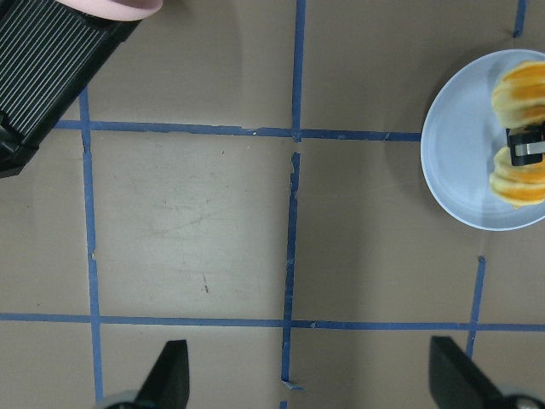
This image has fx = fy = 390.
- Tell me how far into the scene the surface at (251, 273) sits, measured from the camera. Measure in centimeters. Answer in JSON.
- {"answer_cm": 48.9}
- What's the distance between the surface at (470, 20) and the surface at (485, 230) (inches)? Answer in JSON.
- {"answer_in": 9.6}
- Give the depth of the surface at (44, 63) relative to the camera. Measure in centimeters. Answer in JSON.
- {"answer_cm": 41.7}
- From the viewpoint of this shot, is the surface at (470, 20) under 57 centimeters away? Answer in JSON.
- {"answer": true}
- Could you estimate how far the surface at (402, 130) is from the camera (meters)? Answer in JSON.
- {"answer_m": 0.458}
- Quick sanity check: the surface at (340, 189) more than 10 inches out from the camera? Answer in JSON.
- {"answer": true}
